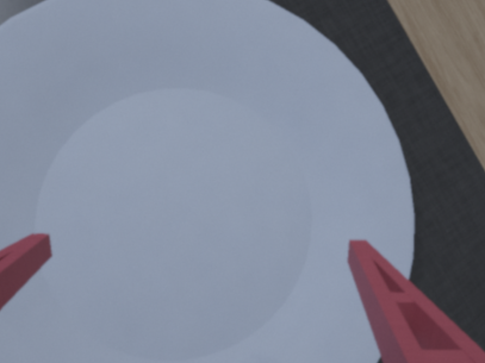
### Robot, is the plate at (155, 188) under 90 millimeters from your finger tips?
no

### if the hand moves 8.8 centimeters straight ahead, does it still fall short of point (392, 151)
yes

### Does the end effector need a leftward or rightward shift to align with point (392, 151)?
right

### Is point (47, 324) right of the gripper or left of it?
left

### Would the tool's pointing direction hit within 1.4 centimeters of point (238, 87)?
no

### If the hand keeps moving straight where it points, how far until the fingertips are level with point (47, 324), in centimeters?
8.4

